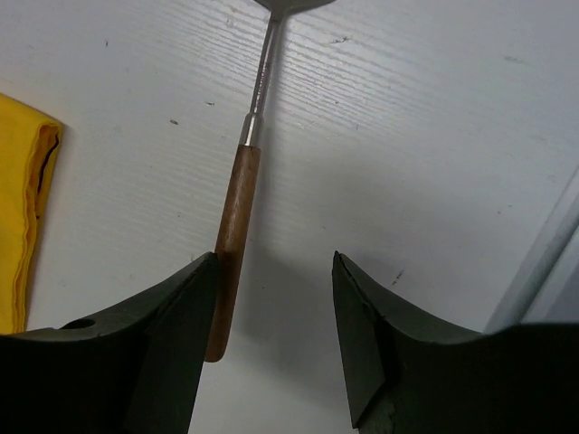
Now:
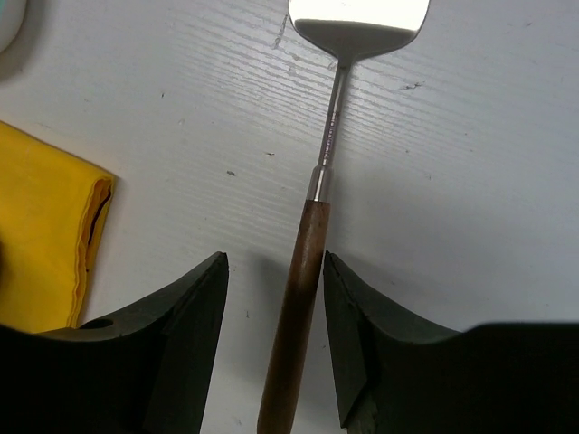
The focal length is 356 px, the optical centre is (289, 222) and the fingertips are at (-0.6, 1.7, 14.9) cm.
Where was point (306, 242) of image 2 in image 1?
[237, 182]
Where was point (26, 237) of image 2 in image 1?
out of view
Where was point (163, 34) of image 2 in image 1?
out of view
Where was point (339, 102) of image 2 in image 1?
[270, 54]
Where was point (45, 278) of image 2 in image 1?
out of view
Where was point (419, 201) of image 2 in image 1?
[347, 149]
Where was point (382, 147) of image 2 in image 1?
[313, 98]
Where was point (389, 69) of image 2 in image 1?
[320, 23]
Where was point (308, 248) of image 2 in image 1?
[239, 188]
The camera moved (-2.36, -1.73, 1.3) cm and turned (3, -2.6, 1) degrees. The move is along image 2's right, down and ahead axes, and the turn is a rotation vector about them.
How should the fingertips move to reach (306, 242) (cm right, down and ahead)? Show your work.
In image 1: (237, 182)
Lens distortion: small
Without the rotation = (237, 182) rotated by (-3, 2.6, -1) degrees = (253, 202)
Parallax in x = 253 − 306 = -53 px
Pixels from centre = 253 − 289 = -36 px
Depth = (focal length × move right − pixels from centre × move ahead) ÷ parallax = (356 × (-2.36) − (-36) × 1.3) ÷ (-53) = (-840.16 − (-46.8)) ÷ (-53) = -793.36 ÷ (-53) = 15.0 cm
Right of the camera = (x − centre x) × depth ÷ focal length = (306 − 289) × 15.0 ÷ 356 = 0.7 cm
Down from the camera = (y − centre y) × depth ÷ focal length = (242 − 222) × 15.0 ÷ 356 = 0.8 cm
From the fingertips = (right, down, depth) − fingertips = (0.7, 0.8, 15.0) − (-0.6, 1.7, 14.9) = (1.3, -0.9, 0.1) cm
Between the fingers? maybe
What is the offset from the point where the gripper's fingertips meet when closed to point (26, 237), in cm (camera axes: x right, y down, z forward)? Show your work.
In image 1: out of view, so can't triangulate
Estimated depth ≈ 19.4 cm
Right of the camera ≈ -14.6 cm
Down from the camera ≈ 0.8 cm
From the fingertips = (right, down, depth) − fingertips = (-14.6, 0.8, 19.4) − (-0.6, 1.7, 14.9) = (-14.0, -0.9, 4.5) cm
Between the fingers? no
